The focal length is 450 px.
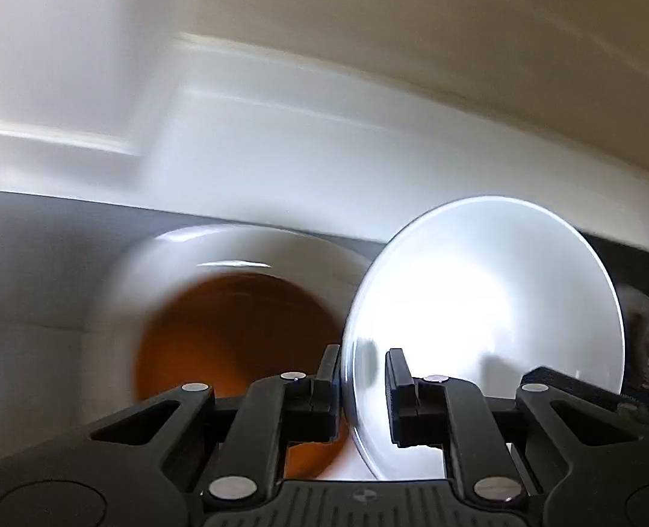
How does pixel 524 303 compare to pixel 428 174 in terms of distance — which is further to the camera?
pixel 428 174

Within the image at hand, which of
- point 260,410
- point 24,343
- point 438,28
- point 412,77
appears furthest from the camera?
point 412,77

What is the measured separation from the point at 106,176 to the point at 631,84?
53.6 cm

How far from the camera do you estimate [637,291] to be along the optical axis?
431 millimetres

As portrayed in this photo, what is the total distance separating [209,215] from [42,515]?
1.009 feet

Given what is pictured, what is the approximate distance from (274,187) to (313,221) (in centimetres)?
4.6

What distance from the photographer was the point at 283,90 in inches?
16.66

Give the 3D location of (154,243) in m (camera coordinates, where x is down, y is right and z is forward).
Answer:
(-0.013, -0.116, 0.293)

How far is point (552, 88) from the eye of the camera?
16.32 inches

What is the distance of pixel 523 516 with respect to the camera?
0.05m

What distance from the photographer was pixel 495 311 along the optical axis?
17.2 cm

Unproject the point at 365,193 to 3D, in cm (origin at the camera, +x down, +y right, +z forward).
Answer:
(-6.2, 3.6, 39.9)

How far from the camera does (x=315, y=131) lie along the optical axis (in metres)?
0.42

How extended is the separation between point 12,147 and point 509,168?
0.50 m

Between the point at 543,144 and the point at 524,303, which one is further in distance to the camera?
the point at 543,144

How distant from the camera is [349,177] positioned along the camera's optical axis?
404 millimetres

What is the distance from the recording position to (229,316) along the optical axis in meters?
0.30

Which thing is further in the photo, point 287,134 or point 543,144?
point 543,144

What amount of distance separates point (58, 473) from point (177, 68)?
0.37 m

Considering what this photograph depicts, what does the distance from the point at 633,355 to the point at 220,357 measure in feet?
1.24

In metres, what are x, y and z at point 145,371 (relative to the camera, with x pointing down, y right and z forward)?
(0.066, -0.111, 0.257)

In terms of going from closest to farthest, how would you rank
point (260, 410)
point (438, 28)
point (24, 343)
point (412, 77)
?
point (260, 410) < point (24, 343) < point (438, 28) < point (412, 77)

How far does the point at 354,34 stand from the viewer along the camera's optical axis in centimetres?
38.3
